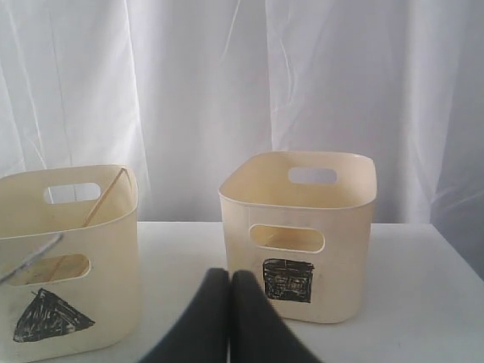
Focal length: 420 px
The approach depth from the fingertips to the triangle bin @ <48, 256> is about 24 centimetres.
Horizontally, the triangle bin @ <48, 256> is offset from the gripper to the left.
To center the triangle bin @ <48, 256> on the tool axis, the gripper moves 16 centimetres left and 12 centimetres down.
